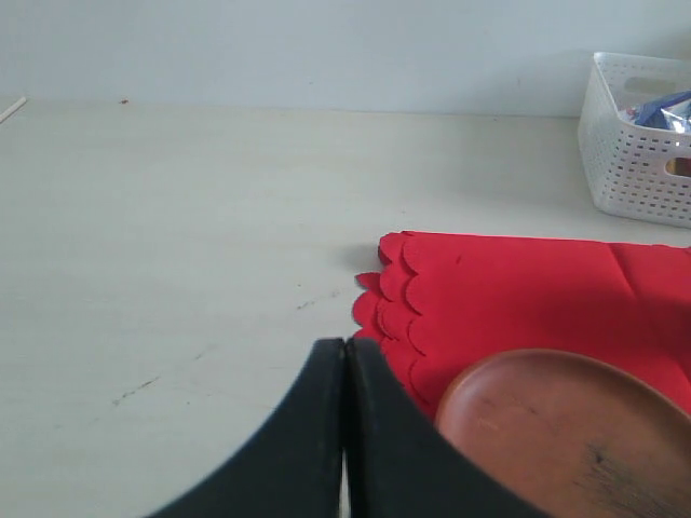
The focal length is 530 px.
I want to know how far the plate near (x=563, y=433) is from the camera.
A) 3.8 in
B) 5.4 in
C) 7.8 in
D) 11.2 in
D
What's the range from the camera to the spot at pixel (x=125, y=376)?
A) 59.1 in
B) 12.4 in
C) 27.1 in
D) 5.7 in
B
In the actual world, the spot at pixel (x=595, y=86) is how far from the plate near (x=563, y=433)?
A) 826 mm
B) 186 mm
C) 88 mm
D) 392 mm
D
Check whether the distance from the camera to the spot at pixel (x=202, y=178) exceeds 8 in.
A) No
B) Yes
B
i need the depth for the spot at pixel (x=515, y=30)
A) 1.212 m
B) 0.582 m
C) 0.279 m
B
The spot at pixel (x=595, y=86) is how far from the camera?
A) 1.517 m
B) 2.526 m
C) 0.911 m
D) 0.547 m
D
